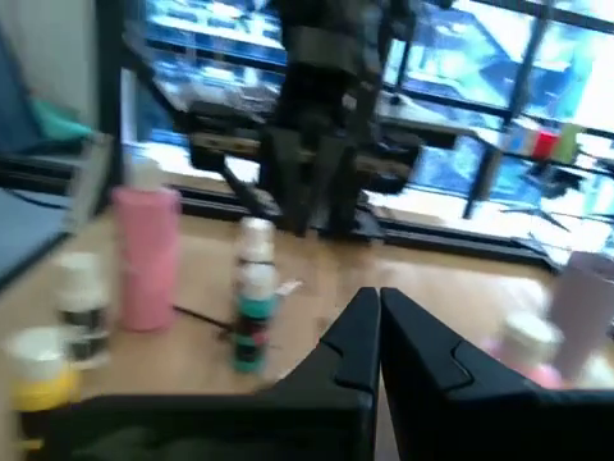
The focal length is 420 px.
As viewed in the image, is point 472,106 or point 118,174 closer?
point 118,174

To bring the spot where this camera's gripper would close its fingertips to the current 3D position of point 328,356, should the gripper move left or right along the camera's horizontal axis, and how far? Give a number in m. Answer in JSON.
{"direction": "left", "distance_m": 0.017}

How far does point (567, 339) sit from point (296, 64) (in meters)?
0.40

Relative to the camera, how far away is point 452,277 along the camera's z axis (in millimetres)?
626

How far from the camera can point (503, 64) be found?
3.30 m

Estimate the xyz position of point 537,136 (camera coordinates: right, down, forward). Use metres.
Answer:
(1.259, -0.513, 2.145)

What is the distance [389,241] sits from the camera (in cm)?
69.2

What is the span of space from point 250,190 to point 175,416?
64.0 cm

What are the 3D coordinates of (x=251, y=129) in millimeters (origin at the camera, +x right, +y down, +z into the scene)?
(-41, -76, 320)

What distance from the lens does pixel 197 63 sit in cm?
350.7

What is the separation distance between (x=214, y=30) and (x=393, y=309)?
12.371 ft

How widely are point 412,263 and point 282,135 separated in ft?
1.35

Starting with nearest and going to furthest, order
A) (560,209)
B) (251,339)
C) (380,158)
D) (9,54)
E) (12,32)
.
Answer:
1. (380,158)
2. (251,339)
3. (9,54)
4. (12,32)
5. (560,209)

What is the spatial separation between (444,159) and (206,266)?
3224 millimetres

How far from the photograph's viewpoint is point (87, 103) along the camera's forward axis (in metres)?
3.49

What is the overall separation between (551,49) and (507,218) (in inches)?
56.95

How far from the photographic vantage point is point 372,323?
0.08 meters

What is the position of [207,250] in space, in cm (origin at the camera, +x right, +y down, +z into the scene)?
(-13.4, 2.7, 58.4)

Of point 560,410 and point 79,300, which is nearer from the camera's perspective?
point 560,410

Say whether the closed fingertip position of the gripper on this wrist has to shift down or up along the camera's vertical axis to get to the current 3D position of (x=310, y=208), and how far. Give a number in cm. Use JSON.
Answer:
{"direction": "up", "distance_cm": 3.4}

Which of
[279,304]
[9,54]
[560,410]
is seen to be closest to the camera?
[560,410]

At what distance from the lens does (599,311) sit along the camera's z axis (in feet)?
1.30

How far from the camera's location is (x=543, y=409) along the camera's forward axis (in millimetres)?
33

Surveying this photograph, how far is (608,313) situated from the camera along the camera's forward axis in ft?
1.30

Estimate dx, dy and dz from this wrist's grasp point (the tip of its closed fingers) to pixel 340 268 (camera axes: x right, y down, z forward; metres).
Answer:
(0.029, 0.035, 0.488)

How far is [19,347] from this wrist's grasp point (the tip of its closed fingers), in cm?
23.5

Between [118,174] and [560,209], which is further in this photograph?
[560,209]
